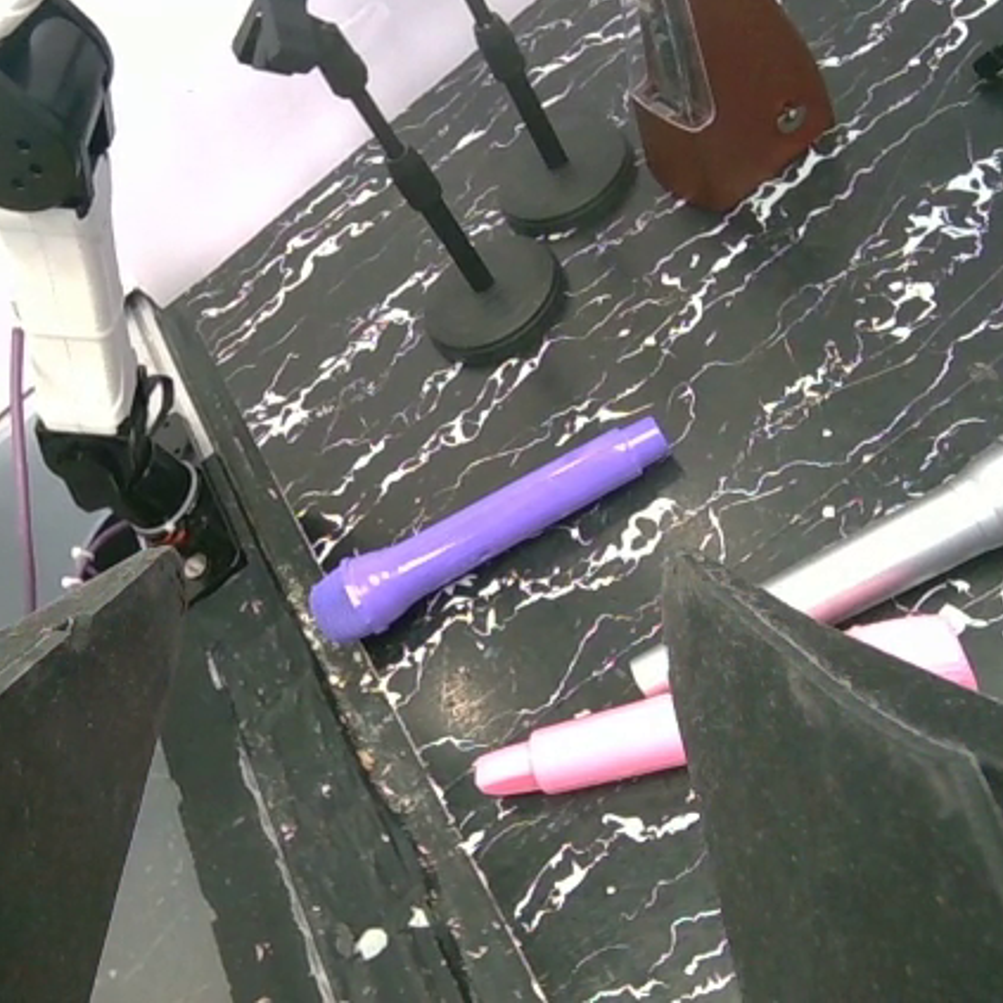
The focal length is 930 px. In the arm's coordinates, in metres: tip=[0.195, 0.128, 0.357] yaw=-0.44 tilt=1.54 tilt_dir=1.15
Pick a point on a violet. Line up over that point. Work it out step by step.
Violet: at (487, 529)
Where the gripper would land: (802, 938)
Error right in the image ≈ -0.121 m
Error up in the image ≈ 0.220 m
Image right, in the arm's axes = (cos(yaw), sin(yaw)) = (cos(-0.44), sin(-0.44)) = (0.905, -0.426)
Image up, in the arm's axes = (-sin(yaw), cos(yaw)) = (0.426, 0.905)
Move = error right × image right + error up × image up = -0.121 × (0.905, -0.426) + 0.220 × (0.426, 0.905) = (-0.016, 0.251) m
Goal = tip + move = (0.195, 0.128) + (-0.016, 0.251) = (0.179, 0.379) m
Distance to move = √((-0.016)² + 0.251²) = 0.252 m
Lined up to begin with (within 0.02 m)? 0.252 ≥ 0.02, so no
